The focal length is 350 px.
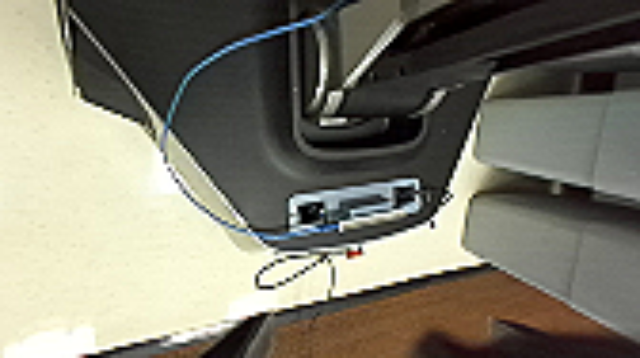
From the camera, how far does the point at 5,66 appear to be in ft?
1.879

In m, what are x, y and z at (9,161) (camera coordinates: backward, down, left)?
(-0.607, -0.031, 0.546)

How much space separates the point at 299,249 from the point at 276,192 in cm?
8.5

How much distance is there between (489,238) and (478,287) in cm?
27.9

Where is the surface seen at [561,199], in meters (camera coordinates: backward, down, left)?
(-1.009, 0.061, -0.707)

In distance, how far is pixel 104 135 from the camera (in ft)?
2.155

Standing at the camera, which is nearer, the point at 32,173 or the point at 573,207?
the point at 32,173

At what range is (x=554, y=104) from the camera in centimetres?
86.3

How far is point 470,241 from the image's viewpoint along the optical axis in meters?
1.110

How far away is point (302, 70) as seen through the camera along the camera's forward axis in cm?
39.9

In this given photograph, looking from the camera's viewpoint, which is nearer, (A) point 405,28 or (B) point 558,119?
(A) point 405,28

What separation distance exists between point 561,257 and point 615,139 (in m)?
0.304

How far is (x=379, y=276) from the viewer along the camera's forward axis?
101.0cm

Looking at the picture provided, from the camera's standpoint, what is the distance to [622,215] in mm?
851

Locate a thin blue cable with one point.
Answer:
(184,85)

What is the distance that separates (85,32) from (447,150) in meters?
0.506

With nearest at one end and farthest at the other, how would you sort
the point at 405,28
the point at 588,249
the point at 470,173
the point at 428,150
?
the point at 405,28
the point at 428,150
the point at 588,249
the point at 470,173

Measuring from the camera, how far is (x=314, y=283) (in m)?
0.912
